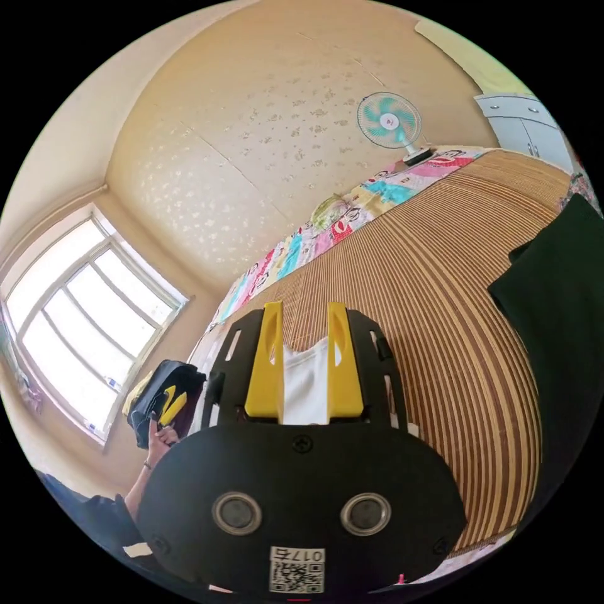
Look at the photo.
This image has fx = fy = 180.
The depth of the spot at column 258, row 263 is 209.4 cm.
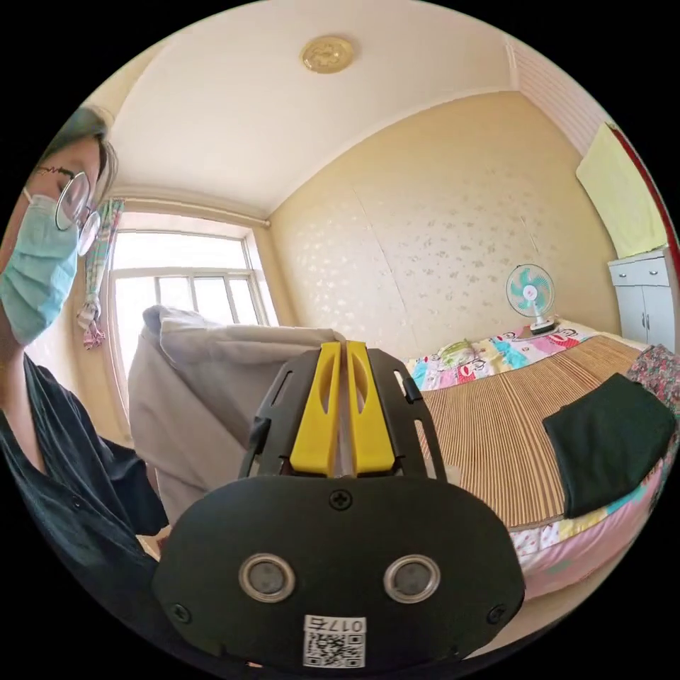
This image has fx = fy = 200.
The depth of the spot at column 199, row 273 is 231.2 cm.
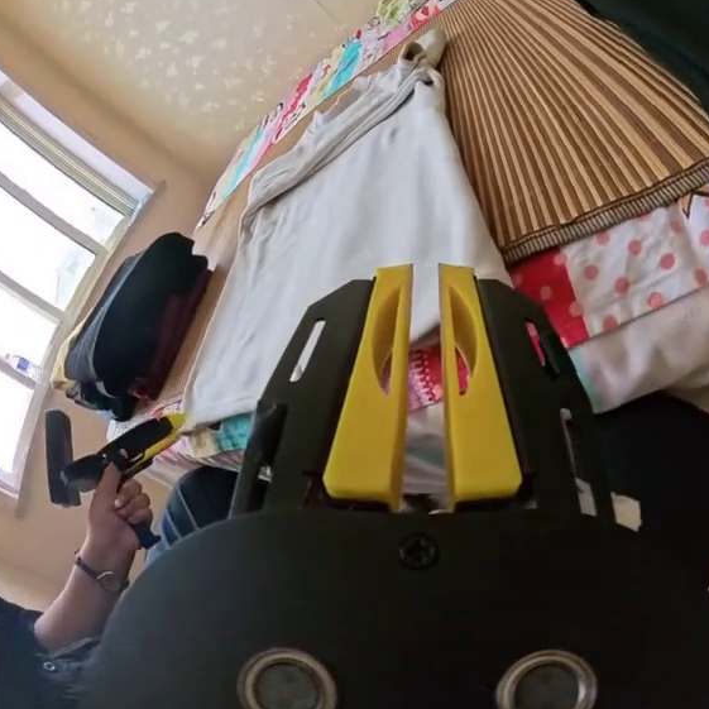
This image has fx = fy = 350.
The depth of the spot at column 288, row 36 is 156.9 cm.
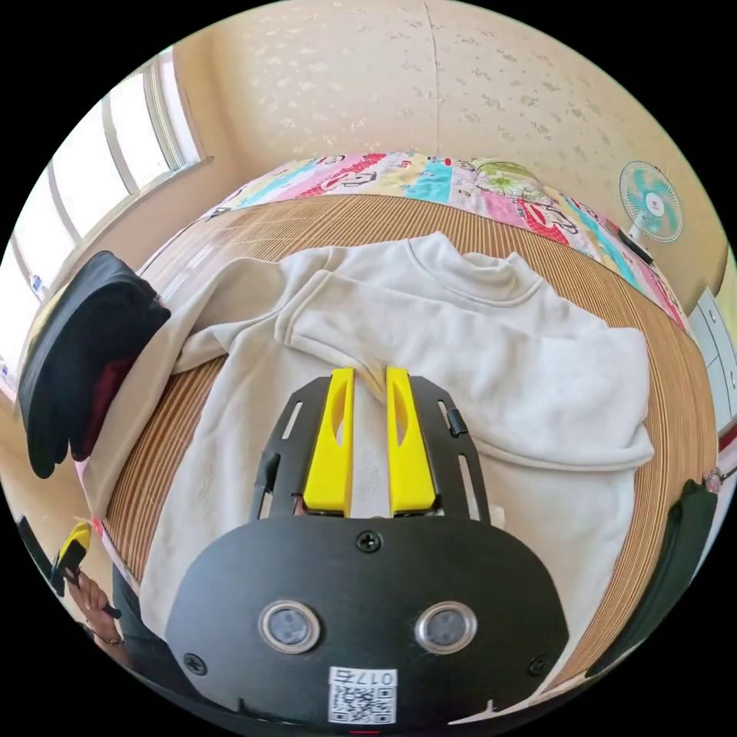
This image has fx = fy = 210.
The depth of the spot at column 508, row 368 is 23.3 cm.
